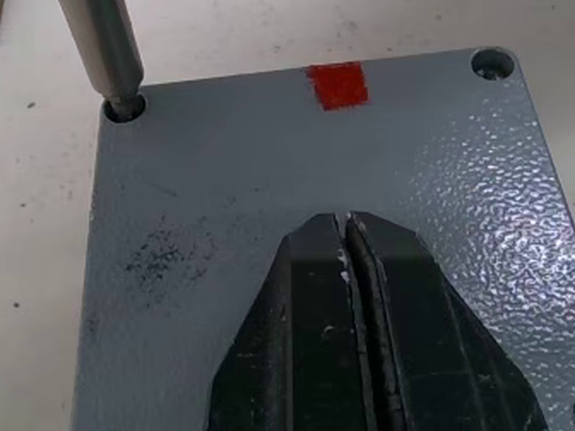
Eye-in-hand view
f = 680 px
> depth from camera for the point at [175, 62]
19.9 centimeters
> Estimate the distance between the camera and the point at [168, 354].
9.6 centimeters
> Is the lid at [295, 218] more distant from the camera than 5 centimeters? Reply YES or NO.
YES
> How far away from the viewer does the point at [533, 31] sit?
19.9 centimeters
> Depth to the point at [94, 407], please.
9.3 centimeters
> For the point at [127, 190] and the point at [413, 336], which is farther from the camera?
The point at [127, 190]
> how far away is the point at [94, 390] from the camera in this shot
9.5 centimeters
